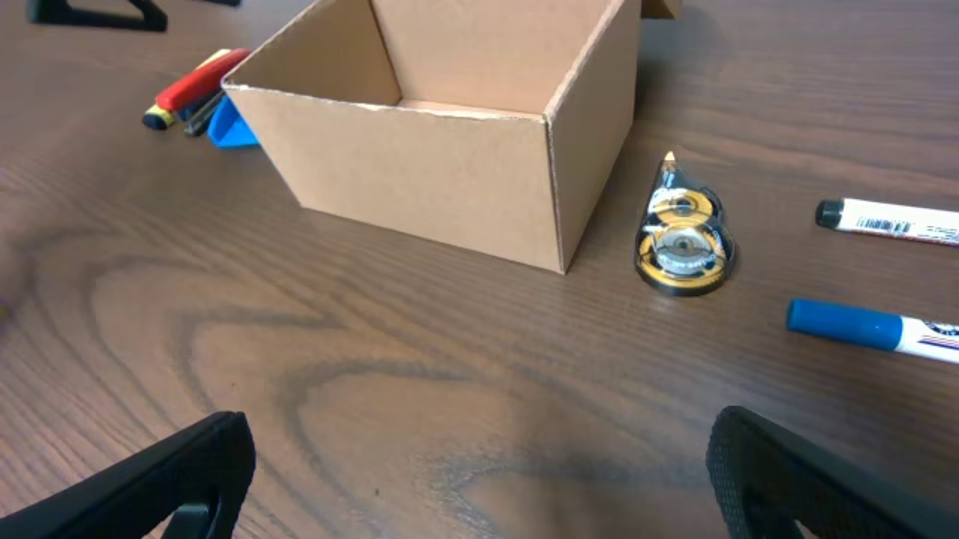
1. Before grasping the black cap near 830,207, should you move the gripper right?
Yes.
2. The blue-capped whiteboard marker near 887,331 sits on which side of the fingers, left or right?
right
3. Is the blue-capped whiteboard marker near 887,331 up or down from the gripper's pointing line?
down
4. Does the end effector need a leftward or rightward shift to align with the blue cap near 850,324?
right
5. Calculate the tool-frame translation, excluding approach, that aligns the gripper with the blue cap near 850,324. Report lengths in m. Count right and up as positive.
0.156, -0.034
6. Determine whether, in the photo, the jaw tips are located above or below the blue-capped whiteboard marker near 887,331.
Below.
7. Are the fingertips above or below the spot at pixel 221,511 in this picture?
Above.
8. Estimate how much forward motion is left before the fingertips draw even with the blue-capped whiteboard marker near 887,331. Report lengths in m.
0.097
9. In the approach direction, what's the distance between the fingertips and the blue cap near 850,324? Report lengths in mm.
103
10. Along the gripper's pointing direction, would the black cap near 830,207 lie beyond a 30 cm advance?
No.
